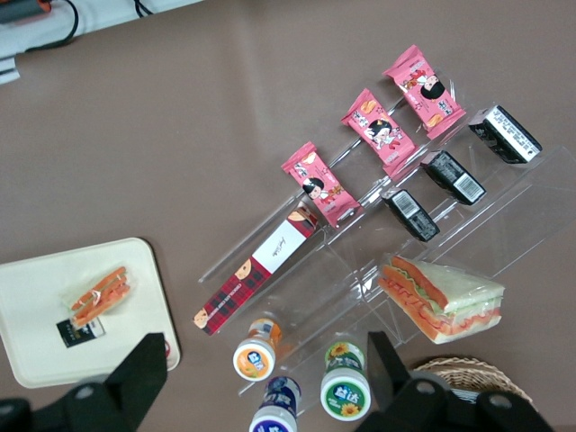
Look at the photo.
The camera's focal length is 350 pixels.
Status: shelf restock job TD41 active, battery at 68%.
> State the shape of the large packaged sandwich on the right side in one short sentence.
It is roughly triangular, like a wedge.
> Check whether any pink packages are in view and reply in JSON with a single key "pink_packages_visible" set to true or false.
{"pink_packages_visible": true}
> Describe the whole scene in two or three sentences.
A clear tiered display stand on a brownish surface holds pink wrapped snacks, black-wrapped items, a plaid box, white bottles and a wrapped sandwich. To the left, a pale tray carries another wrapped sandwich and a small dark package. Black gripper parts show along the bottom edge, and part of a wicker basket is visible at the lower right.
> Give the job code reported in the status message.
Job TD41
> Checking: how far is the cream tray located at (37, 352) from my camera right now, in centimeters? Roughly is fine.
Approx. 71 centimetres
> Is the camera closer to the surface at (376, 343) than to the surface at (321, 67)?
Yes
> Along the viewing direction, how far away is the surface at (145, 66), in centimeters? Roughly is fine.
Approx. 60 centimetres
